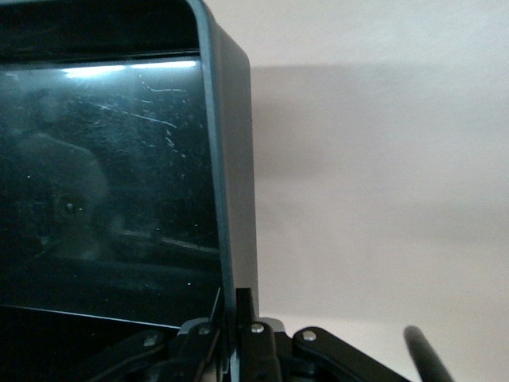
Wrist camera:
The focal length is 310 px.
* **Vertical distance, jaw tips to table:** 16 cm
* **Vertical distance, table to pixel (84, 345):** 14 cm
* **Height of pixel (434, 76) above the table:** 0 cm
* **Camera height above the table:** 29 cm
